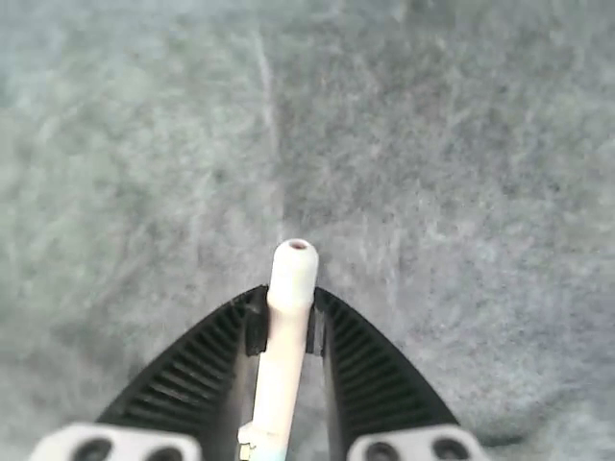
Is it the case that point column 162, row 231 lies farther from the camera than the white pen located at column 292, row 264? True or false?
True.
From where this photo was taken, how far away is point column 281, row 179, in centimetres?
13.6
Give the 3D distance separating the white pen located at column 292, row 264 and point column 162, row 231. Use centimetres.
5.2
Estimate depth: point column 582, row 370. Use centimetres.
16.4
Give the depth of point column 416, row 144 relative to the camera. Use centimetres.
13.0
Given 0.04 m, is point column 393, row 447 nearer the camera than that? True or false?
False.
